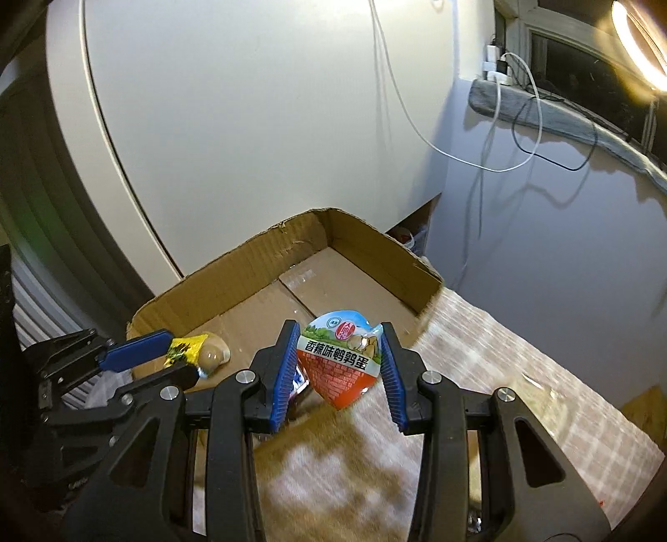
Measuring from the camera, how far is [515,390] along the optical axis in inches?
6.78

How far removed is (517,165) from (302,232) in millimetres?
488

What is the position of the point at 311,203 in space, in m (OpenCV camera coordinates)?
(-0.034, -0.085, 0.360)

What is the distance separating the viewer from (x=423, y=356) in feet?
0.71

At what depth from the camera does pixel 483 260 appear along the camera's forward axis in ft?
2.11

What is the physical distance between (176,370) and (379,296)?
202 millimetres

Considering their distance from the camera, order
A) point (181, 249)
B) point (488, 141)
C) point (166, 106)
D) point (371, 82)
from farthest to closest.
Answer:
1. point (488, 141)
2. point (371, 82)
3. point (181, 249)
4. point (166, 106)

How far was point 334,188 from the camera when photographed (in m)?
0.38

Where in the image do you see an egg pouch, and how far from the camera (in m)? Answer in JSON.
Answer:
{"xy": [340, 359], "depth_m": 0.101}

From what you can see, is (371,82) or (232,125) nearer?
(232,125)

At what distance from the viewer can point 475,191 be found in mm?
559

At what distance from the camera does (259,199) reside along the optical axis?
0.30m

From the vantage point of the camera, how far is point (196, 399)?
0.07 metres

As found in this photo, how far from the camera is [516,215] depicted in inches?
19.49

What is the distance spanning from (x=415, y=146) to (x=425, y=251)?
16.92 inches

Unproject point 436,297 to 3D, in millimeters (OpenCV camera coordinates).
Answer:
(78, 26, 185)

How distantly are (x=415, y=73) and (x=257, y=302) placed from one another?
1.462ft

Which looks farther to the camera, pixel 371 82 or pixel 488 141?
pixel 488 141
